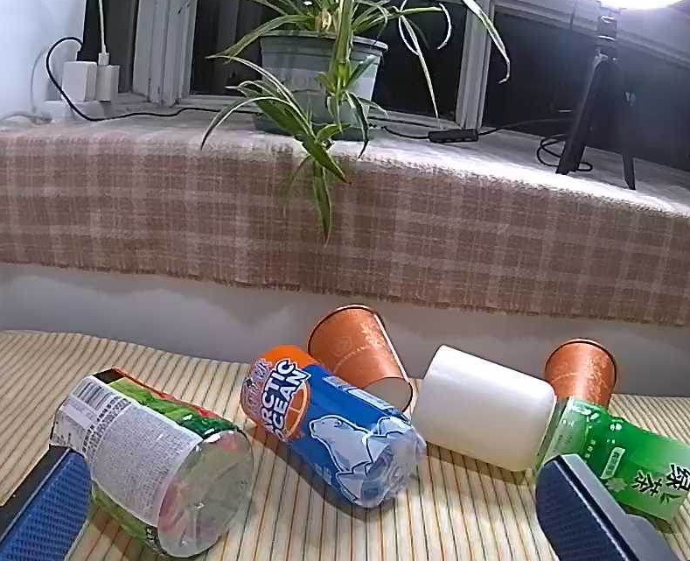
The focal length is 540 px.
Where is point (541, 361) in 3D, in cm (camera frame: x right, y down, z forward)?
(20.9, 8.4, 53.9)

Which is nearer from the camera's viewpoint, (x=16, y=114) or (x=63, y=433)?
(x=63, y=433)

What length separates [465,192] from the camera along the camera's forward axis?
1.566 ft

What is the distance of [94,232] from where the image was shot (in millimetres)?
481

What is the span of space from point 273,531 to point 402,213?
29.8 cm

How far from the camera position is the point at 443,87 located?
1206 millimetres

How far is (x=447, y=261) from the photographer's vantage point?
0.498 meters

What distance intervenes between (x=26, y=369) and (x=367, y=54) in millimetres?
478

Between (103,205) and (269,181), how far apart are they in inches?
6.37

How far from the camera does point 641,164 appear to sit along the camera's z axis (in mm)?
1247

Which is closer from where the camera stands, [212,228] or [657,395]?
[212,228]

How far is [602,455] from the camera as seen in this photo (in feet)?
1.077

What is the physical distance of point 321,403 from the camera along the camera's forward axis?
335 mm

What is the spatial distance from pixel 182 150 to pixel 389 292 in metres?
0.233

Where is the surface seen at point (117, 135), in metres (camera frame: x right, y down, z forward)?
(-0.213, -0.140, 0.466)

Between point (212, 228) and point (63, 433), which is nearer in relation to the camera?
point (63, 433)

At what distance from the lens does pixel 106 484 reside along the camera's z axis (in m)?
0.246

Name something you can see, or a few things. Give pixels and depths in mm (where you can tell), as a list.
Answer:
- clear green-labelled bottle (159,463)
- blue Arctic Ocean bottle (334,428): 317 mm
- checked ledge (395,222): 487 mm
- green tea bottle (627,459): 322 mm
- white container (487,406): 364 mm
